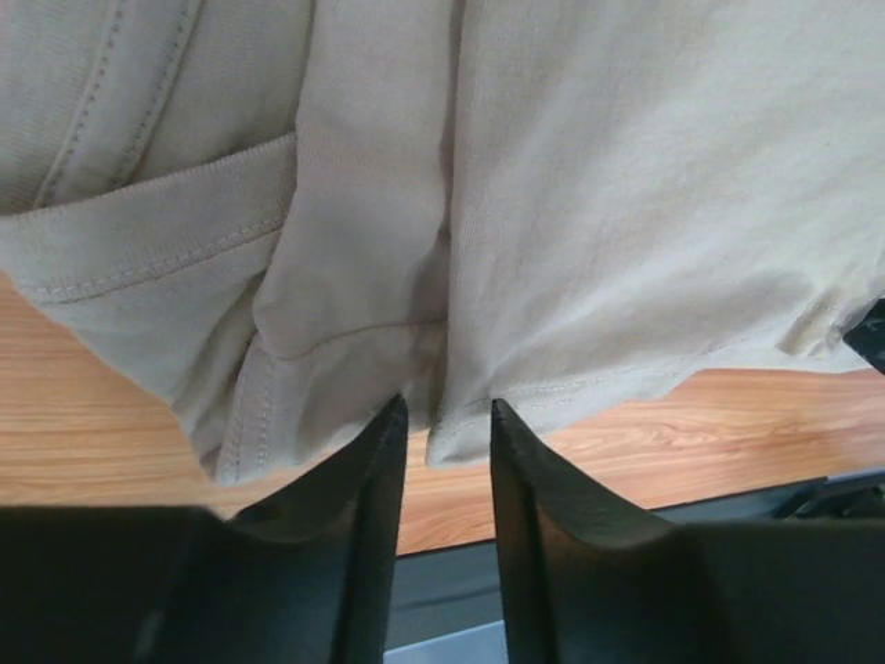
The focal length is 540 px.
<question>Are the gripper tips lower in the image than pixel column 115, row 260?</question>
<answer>Yes.</answer>
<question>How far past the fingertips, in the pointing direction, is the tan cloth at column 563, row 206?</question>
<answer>2.3cm more.</answer>
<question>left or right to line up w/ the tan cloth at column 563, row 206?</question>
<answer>That's right.</answer>
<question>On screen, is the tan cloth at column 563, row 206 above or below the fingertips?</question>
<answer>In the image, the tan cloth at column 563, row 206 is above the fingertips.</answer>
